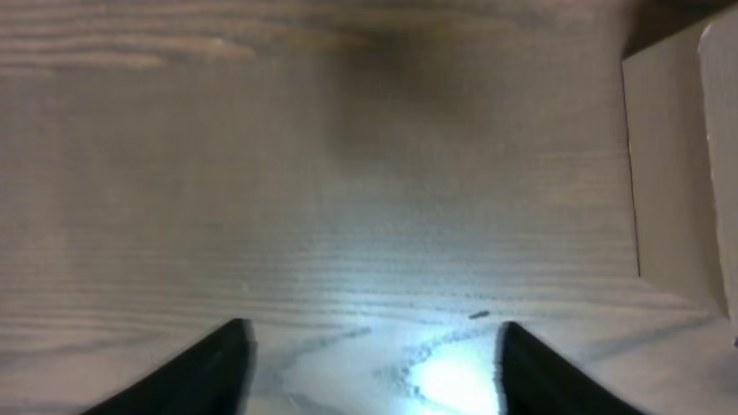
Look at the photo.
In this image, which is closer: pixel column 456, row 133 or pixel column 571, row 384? pixel column 571, row 384
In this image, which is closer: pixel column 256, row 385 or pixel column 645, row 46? pixel column 645, row 46
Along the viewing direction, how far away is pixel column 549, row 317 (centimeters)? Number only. 23.6
